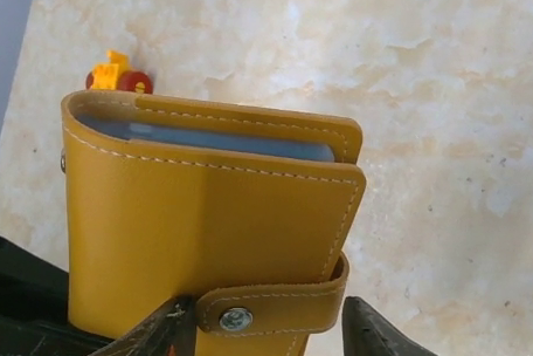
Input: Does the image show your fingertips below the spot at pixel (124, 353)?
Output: no
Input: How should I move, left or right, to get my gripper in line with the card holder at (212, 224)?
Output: left
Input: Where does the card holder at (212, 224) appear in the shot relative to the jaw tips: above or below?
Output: above
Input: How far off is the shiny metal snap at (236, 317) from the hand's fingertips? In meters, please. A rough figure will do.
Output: roughly 0.01 m
